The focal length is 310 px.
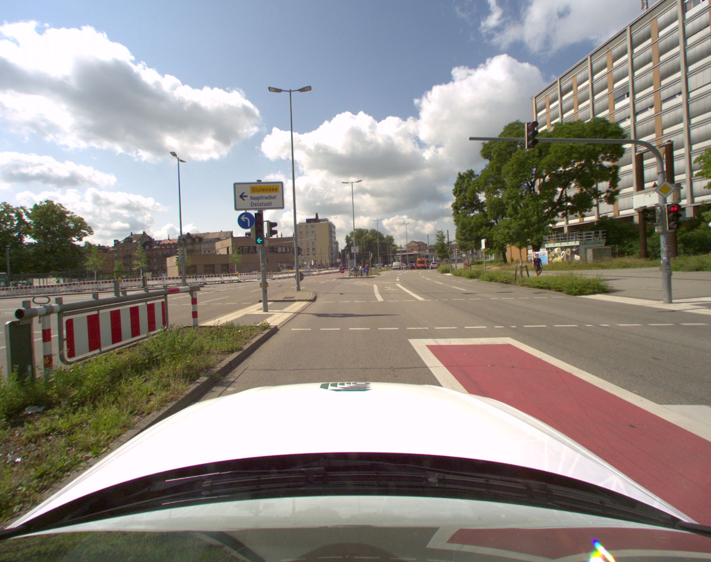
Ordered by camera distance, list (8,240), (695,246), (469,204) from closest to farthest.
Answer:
(695,246) < (469,204) < (8,240)

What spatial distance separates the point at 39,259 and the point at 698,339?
9985cm

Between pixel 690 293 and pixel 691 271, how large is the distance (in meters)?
10.9

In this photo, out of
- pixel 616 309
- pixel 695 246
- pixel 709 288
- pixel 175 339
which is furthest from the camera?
pixel 695 246

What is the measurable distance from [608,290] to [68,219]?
3946 inches

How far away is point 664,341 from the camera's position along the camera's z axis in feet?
19.5

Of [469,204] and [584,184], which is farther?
[469,204]

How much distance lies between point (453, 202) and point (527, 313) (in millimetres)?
45911

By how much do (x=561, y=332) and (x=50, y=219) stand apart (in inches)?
3833

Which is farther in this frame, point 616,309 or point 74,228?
point 74,228

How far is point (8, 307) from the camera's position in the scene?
767 inches

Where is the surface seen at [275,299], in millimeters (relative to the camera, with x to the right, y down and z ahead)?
(-3697, 818, 13996)

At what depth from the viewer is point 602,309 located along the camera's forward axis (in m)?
9.95

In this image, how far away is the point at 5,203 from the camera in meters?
64.2

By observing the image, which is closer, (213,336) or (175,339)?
(175,339)

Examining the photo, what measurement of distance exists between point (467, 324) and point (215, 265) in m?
52.9

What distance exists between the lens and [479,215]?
147 ft

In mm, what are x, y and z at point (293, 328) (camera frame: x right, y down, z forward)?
(-1621, 1184, 7810)

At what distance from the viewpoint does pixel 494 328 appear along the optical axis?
735cm

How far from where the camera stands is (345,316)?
31.2 ft

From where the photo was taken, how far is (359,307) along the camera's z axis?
11.7 metres

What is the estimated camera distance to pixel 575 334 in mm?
6594

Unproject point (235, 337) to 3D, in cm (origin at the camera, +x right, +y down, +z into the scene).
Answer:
(-249, 115, 628)
